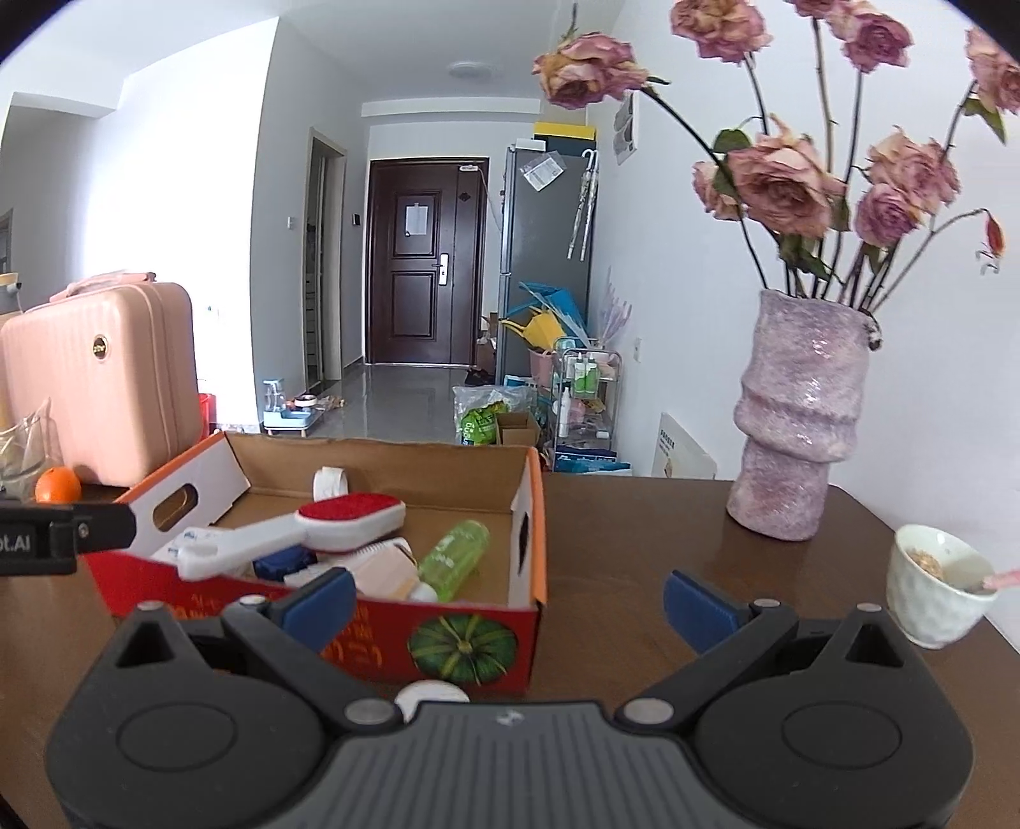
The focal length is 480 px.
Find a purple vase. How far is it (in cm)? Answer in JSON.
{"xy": [797, 421], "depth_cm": 37.4}
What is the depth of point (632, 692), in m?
0.255
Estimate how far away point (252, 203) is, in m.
2.106
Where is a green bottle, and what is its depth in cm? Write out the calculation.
Location: (456, 558)
Edge pixels: (436, 543), (473, 573)
Apparent size = √((473 − 436)² + (573 − 543)²) = 48 px
Actual size ≈ 3.5 cm
Distance = focal length × actual size ÷ apparent size = 480 × 3.5 ÷ 48 = 35.0 cm
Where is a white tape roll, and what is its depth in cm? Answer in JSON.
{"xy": [329, 483], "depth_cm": 40.4}
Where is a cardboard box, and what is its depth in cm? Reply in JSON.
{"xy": [472, 645], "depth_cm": 23.3}
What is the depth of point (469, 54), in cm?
249.1
